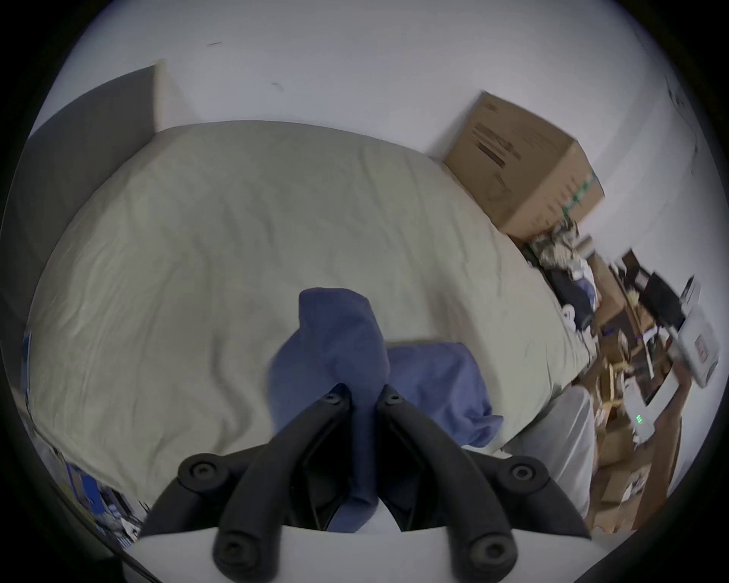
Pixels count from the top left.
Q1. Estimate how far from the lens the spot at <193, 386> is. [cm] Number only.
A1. 18.7

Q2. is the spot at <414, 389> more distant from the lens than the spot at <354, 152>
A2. no

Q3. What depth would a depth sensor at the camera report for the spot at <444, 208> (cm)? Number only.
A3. 62.0

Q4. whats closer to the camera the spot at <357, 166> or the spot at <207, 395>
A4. spot at <207, 395>

